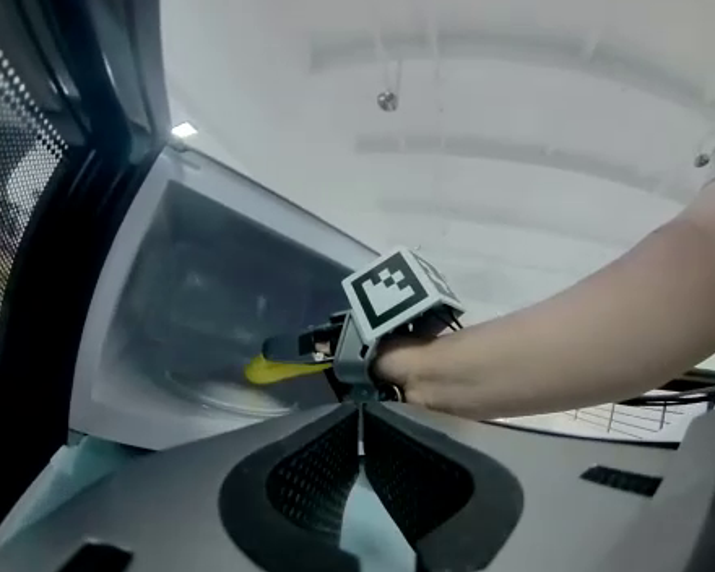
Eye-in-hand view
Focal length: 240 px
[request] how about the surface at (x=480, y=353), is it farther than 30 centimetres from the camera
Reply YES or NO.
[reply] NO
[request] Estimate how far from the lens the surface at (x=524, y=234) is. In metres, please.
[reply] The depth is 4.009 metres.
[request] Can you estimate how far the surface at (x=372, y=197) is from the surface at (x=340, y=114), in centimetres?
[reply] It's about 169.8 centimetres.
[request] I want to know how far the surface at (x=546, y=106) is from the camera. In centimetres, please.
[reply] The surface at (x=546, y=106) sits about 198.0 centimetres away.
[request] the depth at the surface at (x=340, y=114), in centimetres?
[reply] Its depth is about 281.3 centimetres.
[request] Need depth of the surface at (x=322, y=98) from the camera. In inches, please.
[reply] It's 102.1 inches away.
